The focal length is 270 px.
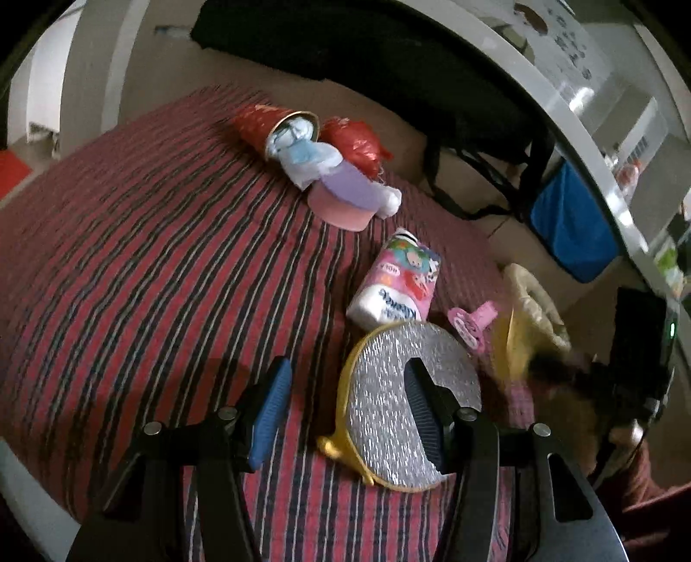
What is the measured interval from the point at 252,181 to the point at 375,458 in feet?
0.782

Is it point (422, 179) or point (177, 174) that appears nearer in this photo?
point (177, 174)

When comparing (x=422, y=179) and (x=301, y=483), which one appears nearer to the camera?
(x=301, y=483)

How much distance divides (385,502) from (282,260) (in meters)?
0.170

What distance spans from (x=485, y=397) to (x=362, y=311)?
14.5cm

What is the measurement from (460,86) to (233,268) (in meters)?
0.417

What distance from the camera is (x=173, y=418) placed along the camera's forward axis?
94 millimetres

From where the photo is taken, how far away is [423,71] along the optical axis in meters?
0.288

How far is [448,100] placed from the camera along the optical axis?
310 mm

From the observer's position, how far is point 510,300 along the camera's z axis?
41.7 cm

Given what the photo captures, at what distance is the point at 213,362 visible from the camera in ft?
0.395

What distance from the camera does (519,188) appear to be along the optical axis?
1.290ft

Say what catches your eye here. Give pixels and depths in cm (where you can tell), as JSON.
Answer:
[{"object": "blue pouch", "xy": [569, 225], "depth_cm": 41.6}, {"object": "round glittery mirror", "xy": [380, 389]}, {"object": "purple lid", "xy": [352, 184], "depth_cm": 23.8}, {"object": "black bag", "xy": [367, 47]}, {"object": "tipped red cup", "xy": [263, 123], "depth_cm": 21.7}, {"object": "pink tissue pack", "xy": [395, 281], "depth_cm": 19.0}]

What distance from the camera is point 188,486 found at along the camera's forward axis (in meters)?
0.082

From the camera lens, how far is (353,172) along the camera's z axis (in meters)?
0.260

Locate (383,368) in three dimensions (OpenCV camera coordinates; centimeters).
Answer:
(2.0, 4.1, 13.8)

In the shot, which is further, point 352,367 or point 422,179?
point 422,179

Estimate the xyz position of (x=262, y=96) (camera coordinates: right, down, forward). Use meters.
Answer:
(-0.141, -0.330, 0.342)
